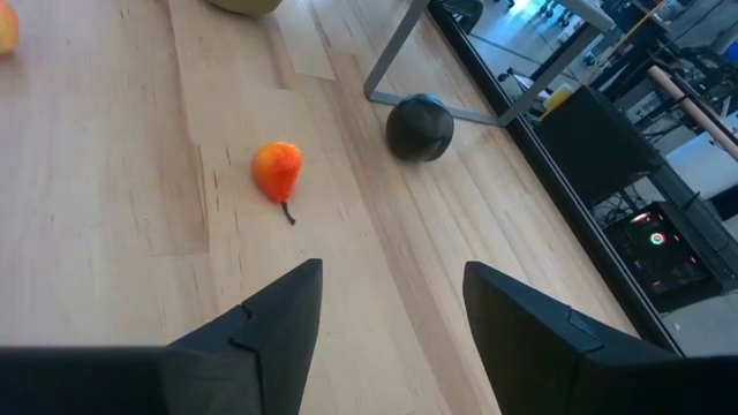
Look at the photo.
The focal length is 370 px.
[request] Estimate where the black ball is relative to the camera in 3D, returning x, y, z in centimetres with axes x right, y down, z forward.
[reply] (4.5, -7.2, 30.1)
